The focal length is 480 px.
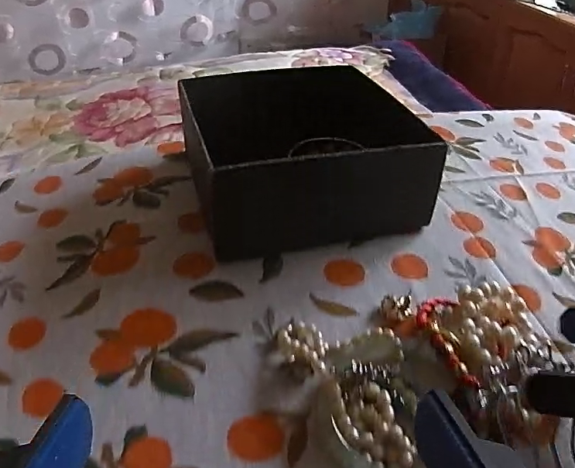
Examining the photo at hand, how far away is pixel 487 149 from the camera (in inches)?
14.30

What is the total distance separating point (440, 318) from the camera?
0.654ft

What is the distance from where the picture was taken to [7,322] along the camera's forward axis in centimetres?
20.9

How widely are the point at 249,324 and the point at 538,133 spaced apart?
0.341 metres

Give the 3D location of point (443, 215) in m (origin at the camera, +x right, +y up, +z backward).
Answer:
(0.098, 0.013, -0.288)

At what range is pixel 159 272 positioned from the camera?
241mm

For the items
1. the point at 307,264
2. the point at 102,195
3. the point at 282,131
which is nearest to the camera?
the point at 307,264

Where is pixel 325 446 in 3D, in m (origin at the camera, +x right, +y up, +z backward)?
(0.015, -0.081, -0.169)

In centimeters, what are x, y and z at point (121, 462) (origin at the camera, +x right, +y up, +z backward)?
(-6.2, -8.6, -15.8)

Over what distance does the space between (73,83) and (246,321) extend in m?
1.230

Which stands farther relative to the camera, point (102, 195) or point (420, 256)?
point (102, 195)

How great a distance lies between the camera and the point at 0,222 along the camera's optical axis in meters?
0.274

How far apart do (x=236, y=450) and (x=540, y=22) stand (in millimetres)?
1679

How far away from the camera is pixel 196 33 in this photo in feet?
6.340

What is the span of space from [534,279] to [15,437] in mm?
273

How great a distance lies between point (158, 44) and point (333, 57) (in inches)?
36.87

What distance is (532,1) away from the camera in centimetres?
141.3

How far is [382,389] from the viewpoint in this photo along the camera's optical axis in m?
0.177

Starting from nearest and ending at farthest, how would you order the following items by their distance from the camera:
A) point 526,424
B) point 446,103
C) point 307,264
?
point 526,424, point 307,264, point 446,103

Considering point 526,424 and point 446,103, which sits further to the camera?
point 446,103

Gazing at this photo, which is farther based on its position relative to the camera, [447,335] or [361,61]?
[361,61]

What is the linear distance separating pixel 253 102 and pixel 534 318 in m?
0.225

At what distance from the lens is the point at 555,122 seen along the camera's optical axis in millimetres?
424
